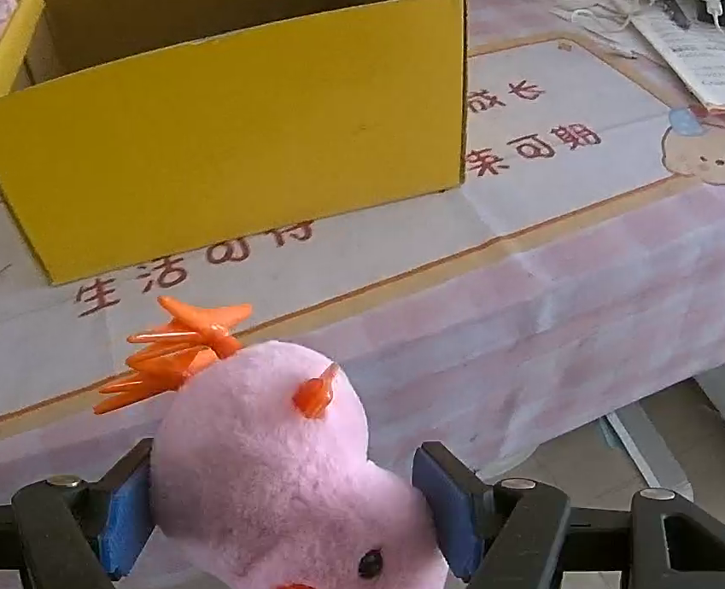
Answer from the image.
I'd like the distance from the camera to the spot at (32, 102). 0.241 m.
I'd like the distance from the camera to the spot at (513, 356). 0.322 m.
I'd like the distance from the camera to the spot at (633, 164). 0.363 m.
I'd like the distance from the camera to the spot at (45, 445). 0.251 m.
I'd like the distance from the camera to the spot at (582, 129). 0.390 m.
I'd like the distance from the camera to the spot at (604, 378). 0.379 m.
